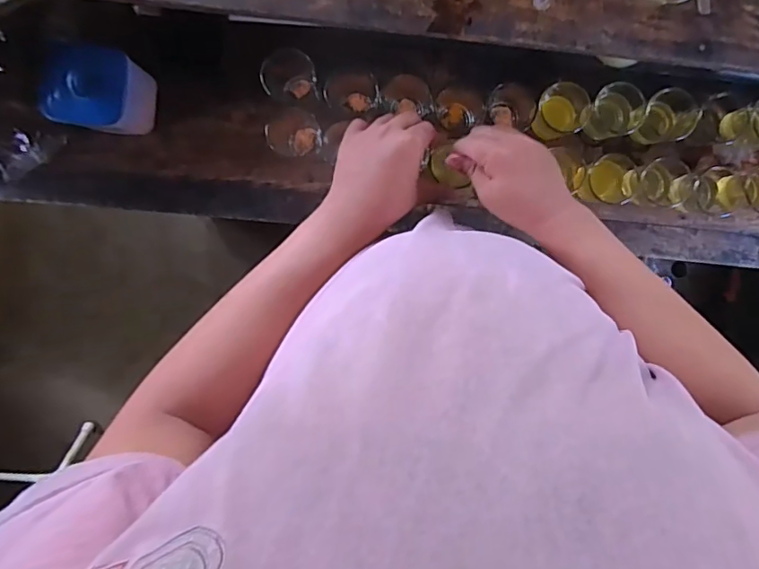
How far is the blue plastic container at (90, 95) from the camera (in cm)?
59.8
